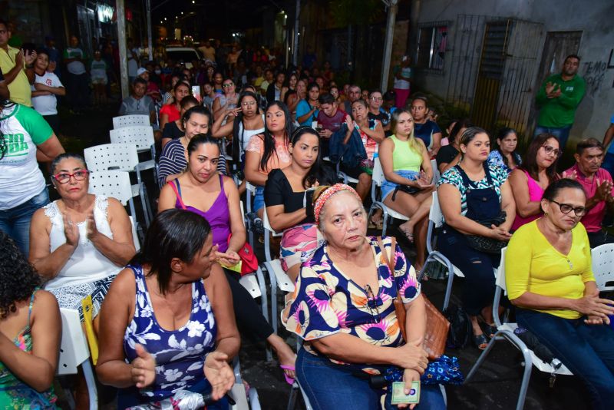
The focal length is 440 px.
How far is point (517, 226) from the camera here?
3887mm

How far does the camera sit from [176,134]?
5.54 metres

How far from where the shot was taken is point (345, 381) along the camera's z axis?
2.13 metres

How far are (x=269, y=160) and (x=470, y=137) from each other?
1.92 metres

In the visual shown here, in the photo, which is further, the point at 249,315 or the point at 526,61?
the point at 526,61

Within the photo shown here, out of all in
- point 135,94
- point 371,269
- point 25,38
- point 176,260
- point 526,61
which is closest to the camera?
point 176,260

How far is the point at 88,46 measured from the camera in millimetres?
18750

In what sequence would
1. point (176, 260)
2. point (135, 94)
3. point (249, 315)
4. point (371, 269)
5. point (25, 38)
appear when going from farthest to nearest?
point (25, 38) > point (135, 94) > point (249, 315) > point (371, 269) > point (176, 260)

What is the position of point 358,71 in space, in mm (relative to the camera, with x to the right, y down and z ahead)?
(2002, -5252, 17188)

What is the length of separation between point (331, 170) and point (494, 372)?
1.99m

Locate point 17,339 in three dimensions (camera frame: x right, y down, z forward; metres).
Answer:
(-1.17, 0.54, 1.77)

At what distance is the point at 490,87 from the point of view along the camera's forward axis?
400 inches

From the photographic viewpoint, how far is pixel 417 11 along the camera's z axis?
13.4m

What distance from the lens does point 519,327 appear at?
278 cm

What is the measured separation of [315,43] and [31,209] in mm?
20387

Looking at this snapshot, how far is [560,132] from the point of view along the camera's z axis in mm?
6637

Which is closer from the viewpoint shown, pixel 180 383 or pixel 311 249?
pixel 180 383

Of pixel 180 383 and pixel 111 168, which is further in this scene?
pixel 111 168

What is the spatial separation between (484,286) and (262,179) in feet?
7.23

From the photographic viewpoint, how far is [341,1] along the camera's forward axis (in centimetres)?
1324

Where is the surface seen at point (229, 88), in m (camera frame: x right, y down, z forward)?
(-1.38, -2.06, 7.75)

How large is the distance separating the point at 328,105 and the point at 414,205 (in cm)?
253

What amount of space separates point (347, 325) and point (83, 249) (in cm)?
175
